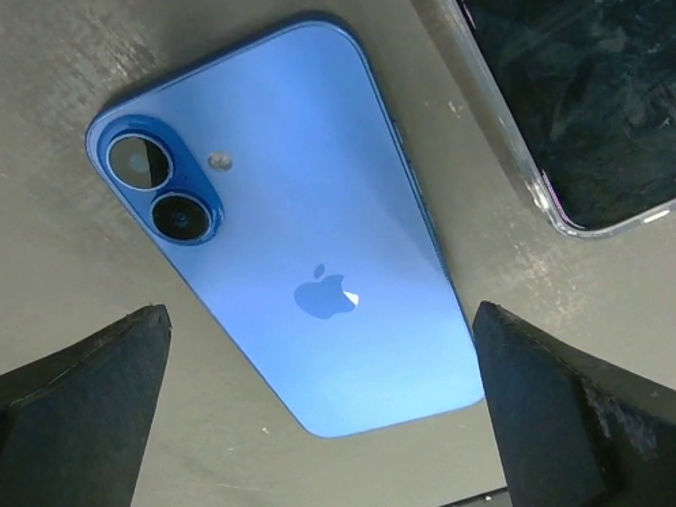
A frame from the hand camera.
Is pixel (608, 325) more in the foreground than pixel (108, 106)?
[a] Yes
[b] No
[b] No

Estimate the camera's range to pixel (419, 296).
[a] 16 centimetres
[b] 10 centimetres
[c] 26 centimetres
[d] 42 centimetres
[a] 16 centimetres

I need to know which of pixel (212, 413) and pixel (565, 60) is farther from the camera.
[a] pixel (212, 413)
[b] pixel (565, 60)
[a] pixel (212, 413)

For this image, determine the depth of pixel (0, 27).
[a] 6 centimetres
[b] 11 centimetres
[b] 11 centimetres

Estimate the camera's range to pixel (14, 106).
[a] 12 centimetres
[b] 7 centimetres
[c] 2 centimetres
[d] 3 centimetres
[a] 12 centimetres

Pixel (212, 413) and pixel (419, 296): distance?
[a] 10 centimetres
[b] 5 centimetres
[a] 10 centimetres

